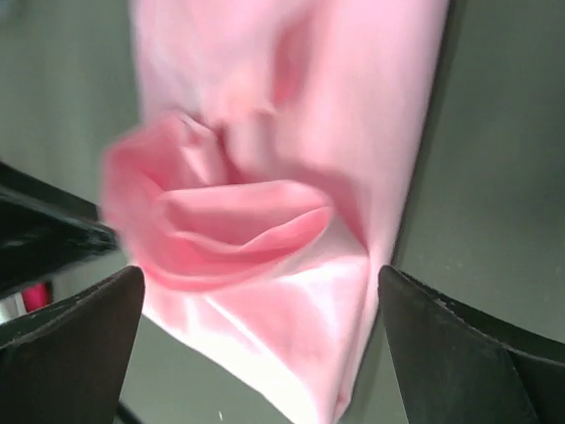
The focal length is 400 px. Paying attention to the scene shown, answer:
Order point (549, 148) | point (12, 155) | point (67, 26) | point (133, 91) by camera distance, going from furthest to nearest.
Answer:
point (12, 155) > point (67, 26) > point (133, 91) > point (549, 148)

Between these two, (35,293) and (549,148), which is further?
(35,293)

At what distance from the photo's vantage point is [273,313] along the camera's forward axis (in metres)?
0.24

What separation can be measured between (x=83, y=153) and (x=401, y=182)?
33.6 centimetres

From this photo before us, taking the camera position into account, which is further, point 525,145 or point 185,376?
point 185,376

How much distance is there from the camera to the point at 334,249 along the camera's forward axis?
21.2 centimetres

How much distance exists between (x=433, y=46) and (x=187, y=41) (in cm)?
14.6

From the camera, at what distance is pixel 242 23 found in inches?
8.34

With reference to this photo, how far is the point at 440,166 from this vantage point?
19.0 centimetres

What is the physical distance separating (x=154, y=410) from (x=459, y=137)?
1.430 feet

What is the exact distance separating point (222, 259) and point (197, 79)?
0.365 ft

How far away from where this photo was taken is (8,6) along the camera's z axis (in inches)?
14.99

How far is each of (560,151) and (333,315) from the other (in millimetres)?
138

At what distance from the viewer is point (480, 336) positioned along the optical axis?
0.08m

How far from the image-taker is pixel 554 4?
0.15 m

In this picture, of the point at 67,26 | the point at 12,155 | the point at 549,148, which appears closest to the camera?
the point at 549,148

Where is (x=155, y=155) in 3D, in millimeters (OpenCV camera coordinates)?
(-83, -37, 254)

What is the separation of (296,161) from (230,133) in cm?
4.3

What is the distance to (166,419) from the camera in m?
0.43

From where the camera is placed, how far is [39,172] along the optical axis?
48.3cm

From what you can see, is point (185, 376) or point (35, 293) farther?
point (35, 293)

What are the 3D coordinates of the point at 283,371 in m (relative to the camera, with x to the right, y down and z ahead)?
(0.000, 0.102, 0.250)

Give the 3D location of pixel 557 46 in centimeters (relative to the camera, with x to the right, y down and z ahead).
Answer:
(10.5, -6.3, 15.4)
